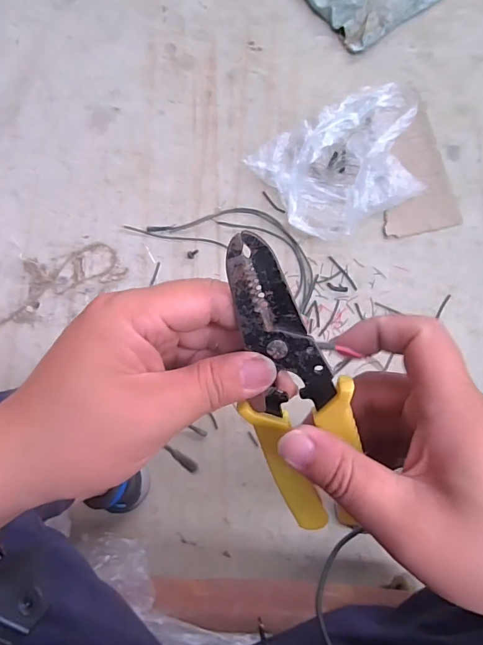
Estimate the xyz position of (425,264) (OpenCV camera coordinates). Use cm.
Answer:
(35.9, -11.3, 79.3)

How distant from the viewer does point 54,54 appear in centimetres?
84.1

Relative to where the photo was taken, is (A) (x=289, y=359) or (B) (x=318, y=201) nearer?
(A) (x=289, y=359)

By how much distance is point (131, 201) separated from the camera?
2.601 feet

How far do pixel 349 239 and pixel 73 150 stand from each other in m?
0.558

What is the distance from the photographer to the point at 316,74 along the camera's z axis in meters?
0.848

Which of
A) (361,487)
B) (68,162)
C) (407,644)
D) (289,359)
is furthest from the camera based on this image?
(68,162)

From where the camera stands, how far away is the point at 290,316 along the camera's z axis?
0.565ft

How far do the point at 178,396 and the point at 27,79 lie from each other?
3.094ft

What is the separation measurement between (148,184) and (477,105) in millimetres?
705

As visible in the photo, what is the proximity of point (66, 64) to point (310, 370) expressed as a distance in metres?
0.944

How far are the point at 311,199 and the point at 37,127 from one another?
54.2 centimetres

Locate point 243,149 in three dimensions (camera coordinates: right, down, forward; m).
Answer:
(0.004, -0.342, 0.805)

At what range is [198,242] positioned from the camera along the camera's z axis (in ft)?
2.537

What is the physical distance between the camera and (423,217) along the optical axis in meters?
0.795

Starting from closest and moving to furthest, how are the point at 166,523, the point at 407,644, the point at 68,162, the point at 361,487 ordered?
the point at 361,487 < the point at 407,644 < the point at 166,523 < the point at 68,162

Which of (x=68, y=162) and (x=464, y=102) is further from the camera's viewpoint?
(x=464, y=102)

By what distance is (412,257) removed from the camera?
797 mm

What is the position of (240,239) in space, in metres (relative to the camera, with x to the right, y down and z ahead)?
(0.000, -0.032, 0.159)

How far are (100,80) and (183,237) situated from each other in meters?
0.379

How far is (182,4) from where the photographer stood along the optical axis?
2.793 ft

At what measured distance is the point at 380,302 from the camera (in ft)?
2.539
